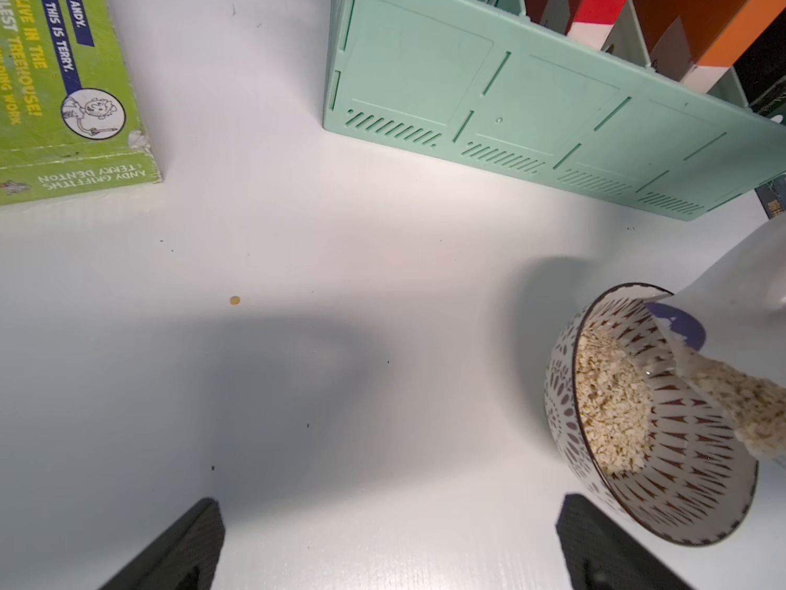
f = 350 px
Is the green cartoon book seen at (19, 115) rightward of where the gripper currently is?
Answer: no
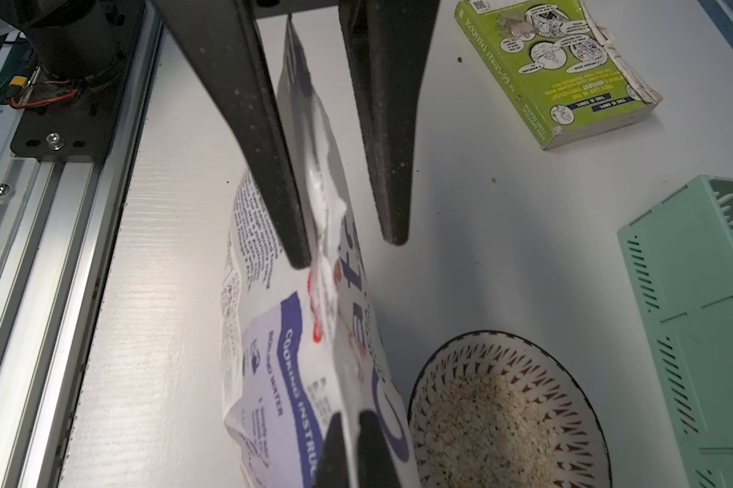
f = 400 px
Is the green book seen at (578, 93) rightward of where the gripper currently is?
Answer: yes
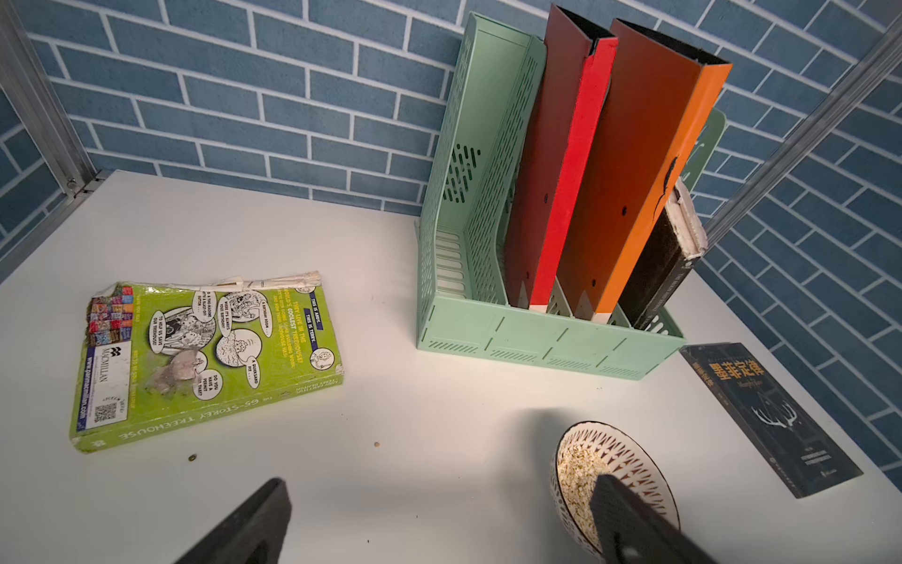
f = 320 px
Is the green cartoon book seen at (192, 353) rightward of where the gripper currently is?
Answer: no
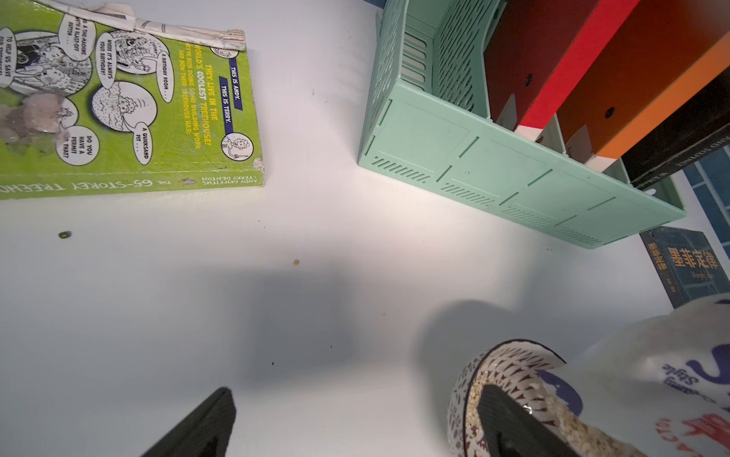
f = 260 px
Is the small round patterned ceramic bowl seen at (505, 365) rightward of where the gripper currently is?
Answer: yes
